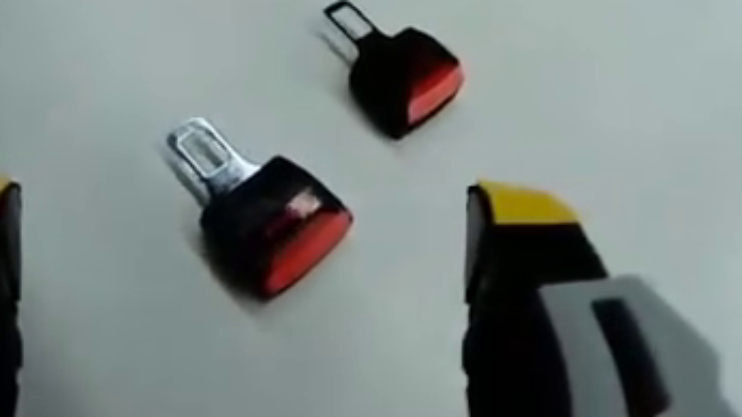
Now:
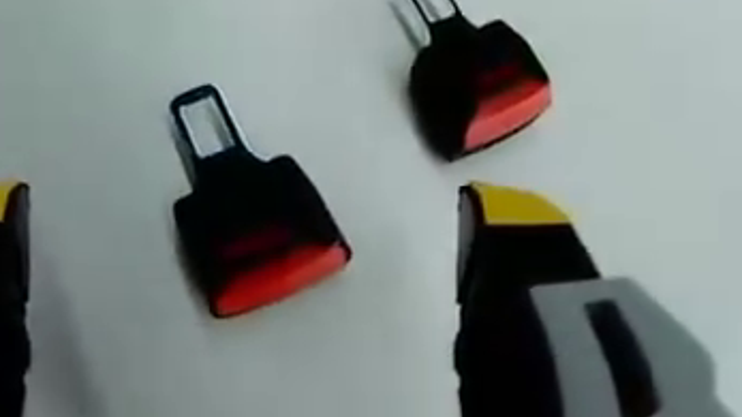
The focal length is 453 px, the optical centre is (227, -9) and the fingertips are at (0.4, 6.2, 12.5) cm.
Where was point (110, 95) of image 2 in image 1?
[93, 142]
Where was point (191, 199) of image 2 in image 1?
[209, 212]
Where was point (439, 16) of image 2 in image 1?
[360, 34]
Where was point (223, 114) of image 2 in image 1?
[213, 139]
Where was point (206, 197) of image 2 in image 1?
[223, 205]
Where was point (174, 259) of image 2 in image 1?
[205, 266]
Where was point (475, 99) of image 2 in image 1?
[409, 88]
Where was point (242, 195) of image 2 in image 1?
[256, 194]
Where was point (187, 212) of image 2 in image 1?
[210, 222]
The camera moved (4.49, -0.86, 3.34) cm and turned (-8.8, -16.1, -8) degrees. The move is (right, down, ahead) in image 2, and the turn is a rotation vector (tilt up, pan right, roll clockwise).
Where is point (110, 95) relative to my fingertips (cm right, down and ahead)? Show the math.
Same point in image 1: (93, 142)
Lens distortion: small
With the camera's turn undone = (93, 142) rotated by (8.8, 16.1, 8) degrees = (213, 53)
Shift in x = 213 − 110 = 103 px
Pixels from centre = 213 − 227 = -14 px
Depth = (focal length × move right − pixels from centre × move ahead) / shift = (453 × 4.49 − (-14) × 3.34) / 103 = (2033.97 − (-46.76)) / 103 = 2080.73 / 103 = 20.2 cm
Right of the camera ≈ -5.5 cm
Down from the camera ≈ 4.8 cm
From the fingertips = (right, down, depth) − fingertips = (-5.5, 4.8, 20.2) − (0.4, 6.2, 12.5) = (-5.9, -1.4, 7.7) cm
Between the fingers? no
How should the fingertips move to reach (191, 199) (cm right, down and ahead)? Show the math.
Same point in image 1: (209, 212)
Lens distortion: significant, but it mostly cancels in the depth
With the camera's turn undone = (209, 212) rotated by (8.8, 16.1, 8) degrees = (310, 139)
Shift in x = 310 − 191 = 119 px
Pixels from centre = 310 − 227 = 83 px
Depth = (focal length × move right − pixels from centre × move ahead) / shift = (453 × 4.49 − 83 × 3.34) / 119 = (2033.97 − 277.22) / 119 = 1756.75 / 119 = 14.8 cm
Right of the camera ≈ -1.3 cm
Down from the camera ≈ 7.5 cm
From the fingertips = (right, down, depth) − fingertips = (-1.3, 7.5, 14.8) − (0.4, 6.2, 12.5) = (-1.7, 1.3, 2.3) cm
Between the fingers? no
